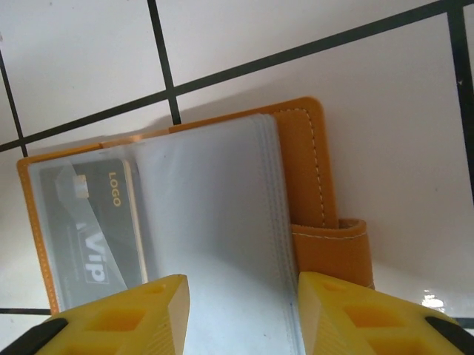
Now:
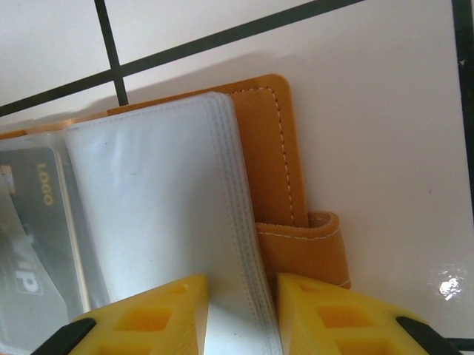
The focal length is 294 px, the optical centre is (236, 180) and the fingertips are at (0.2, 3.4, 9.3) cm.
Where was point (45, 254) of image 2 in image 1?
[113, 247]
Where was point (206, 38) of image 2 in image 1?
[247, 64]
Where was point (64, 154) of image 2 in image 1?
[132, 164]
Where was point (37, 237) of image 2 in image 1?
[106, 233]
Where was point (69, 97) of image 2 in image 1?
[130, 114]
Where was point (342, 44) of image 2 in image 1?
[362, 69]
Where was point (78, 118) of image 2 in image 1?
[145, 134]
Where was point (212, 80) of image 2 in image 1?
[254, 101]
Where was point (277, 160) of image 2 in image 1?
[310, 172]
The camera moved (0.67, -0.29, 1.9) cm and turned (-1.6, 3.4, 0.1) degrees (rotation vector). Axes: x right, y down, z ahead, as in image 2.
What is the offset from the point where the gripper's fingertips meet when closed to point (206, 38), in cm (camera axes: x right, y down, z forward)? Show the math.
In image 1: (247, 64)
Lens distortion: small
Without the rotation = (247, 64) rotated by (1.6, -3.4, -0.1) degrees = (229, 54)
Disparity in x = 229 − 206 = 23 px
Pixels from centre = 229 − 236 = -7 px
Depth = (focal length × move right − pixels from centre × move ahead) ÷ disparity = (294 × 0.67 − (-7) × 1.9) ÷ 23 = (196.98 − (-13.3)) ÷ 23 = 210.28 ÷ 23 = 9.1 cm
Right of the camera = (x − centre x) × depth ÷ focal length = (206 − 236) × 9.1 ÷ 294 = -0.9 cm
Down from the camera = (y − centre y) × depth ÷ focal length = (38 − 180) × 9.1 ÷ 294 = -4.4 cm
From the fingertips = (right, down, depth) − fingertips = (-0.9, -4.4, 9.1) − (0.2, 3.4, 9.3) = (-1.1, -7.8, -0.2) cm
Between the fingers? no
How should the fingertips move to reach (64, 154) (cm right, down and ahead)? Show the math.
In image 1: (132, 164)
Lens distortion: small
Without the rotation = (132, 164) rotated by (1.6, -3.4, -0.1) degrees = (112, 155)
Disparity in x = 112 − 64 = 48 px
Pixels from centre = 112 − 236 = -124 px
Depth = (focal length × move right − pixels from centre × move ahead) ÷ disparity = (294 × 0.67 − (-124) × 1.9) ÷ 48 = (196.98 − (-235.6)) ÷ 48 = 432.58 ÷ 48 = 9.0 cm
Right of the camera = (x − centre x) × depth ÷ focal length = (64 − 236) × 9.0 ÷ 294 = -5.3 cm
Down from the camera = (y − centre y) × depth ÷ focal length = (154 − 180) × 9.0 ÷ 294 = -0.8 cm
From the fingertips = (right, down, depth) − fingertips = (-5.3, -0.8, 9.0) − (0.2, 3.4, 9.3) = (-5.5, -4.2, -0.3) cm
Between the fingers? no
